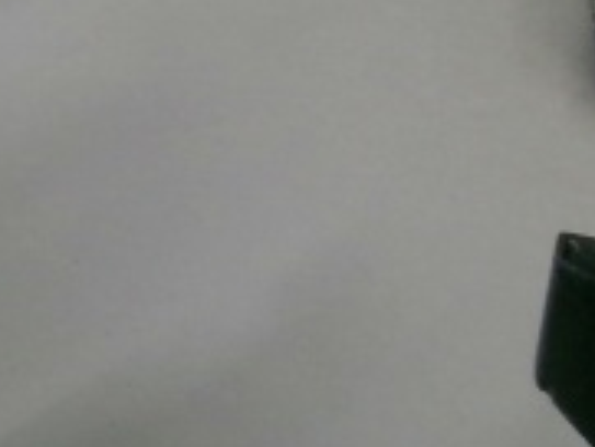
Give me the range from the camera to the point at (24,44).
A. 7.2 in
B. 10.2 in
A.
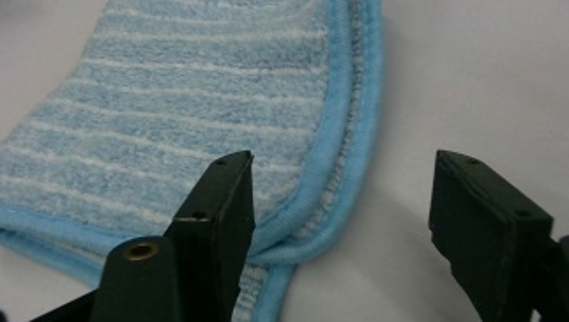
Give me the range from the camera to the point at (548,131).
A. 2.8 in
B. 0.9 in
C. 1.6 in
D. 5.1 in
D.
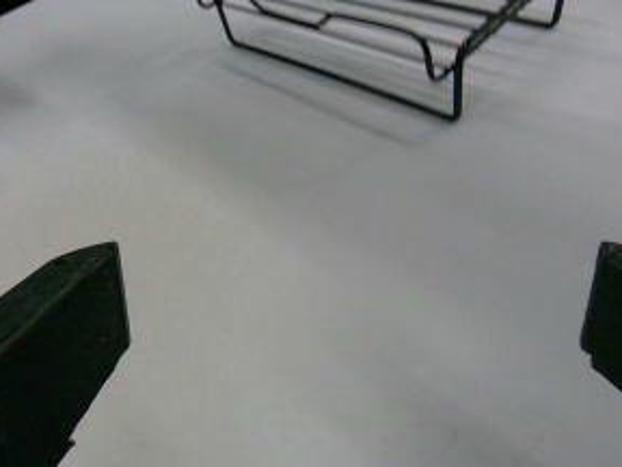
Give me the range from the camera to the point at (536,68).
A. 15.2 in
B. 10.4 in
B.
